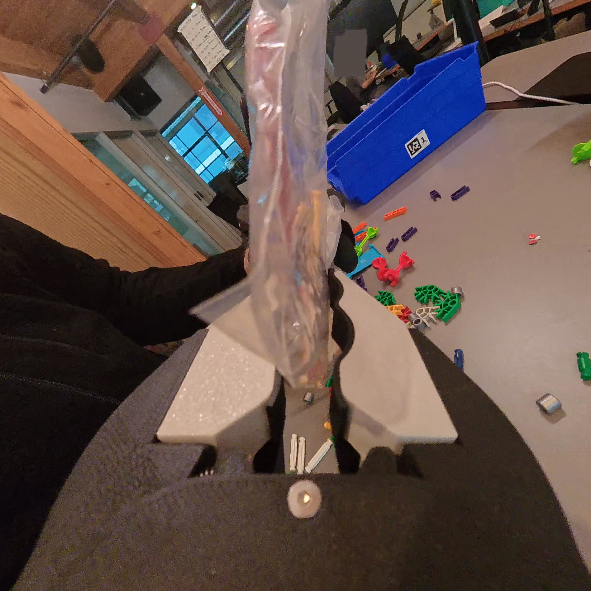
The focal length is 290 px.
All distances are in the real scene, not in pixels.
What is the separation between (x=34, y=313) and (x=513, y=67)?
84.5 centimetres

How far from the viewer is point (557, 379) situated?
7.12 inches

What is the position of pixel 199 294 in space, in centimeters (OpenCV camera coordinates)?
(-12.9, -0.2, 39.7)

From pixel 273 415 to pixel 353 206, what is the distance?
22.97 inches

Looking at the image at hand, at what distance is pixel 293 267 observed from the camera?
8.8cm

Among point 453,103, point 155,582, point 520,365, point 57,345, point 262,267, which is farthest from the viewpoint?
point 453,103

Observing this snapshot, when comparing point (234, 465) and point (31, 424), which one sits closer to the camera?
point (234, 465)

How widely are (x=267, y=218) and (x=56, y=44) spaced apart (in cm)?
564.5

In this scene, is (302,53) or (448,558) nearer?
(448,558)

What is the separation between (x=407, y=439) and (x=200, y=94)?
5.646 m

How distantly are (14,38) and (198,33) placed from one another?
2.670m

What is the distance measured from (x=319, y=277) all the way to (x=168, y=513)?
8.1 cm

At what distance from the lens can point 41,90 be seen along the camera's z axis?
10.708ft

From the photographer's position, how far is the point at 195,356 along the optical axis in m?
0.084

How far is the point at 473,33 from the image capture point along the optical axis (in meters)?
0.816

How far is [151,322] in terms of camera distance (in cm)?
41.4

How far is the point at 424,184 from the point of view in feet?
1.541

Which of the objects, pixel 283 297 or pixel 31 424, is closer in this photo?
pixel 283 297

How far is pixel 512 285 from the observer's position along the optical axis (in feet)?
0.805

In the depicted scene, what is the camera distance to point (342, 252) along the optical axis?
0.797 feet

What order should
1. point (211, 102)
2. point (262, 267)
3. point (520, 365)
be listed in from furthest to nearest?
point (211, 102) → point (520, 365) → point (262, 267)

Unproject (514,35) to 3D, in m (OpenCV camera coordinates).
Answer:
(1.463, -1.739, 1.887)

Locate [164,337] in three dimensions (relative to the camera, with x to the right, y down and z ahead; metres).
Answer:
(-0.192, 0.062, 0.434)
